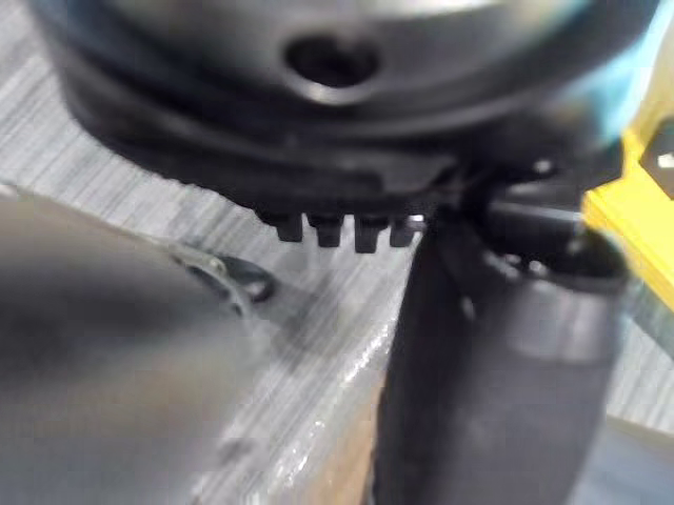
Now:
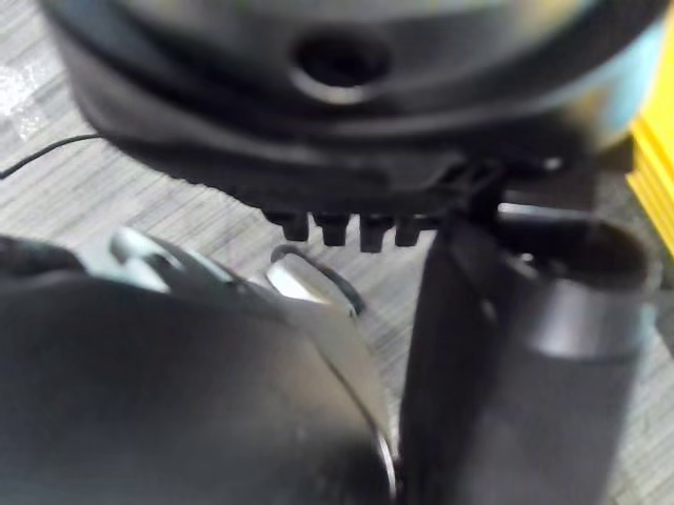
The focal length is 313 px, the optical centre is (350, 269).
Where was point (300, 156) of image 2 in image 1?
moved
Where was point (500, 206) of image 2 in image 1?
moved
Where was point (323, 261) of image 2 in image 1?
[226, 248]
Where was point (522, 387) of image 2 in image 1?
moved
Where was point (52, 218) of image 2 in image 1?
out of view
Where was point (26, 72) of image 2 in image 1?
out of view
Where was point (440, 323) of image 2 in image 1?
on the gripper
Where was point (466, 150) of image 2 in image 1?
on the gripper
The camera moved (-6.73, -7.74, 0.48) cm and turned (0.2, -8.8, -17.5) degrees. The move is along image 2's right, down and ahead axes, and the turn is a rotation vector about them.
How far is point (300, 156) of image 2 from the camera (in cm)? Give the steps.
Match in image 1: it moved, so can't triangulate
Depth by eye ≈ 4.5 cm
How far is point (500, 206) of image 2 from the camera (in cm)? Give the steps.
Match in image 1: it moved, so can't triangulate
Depth by eye ≈ 4.7 cm
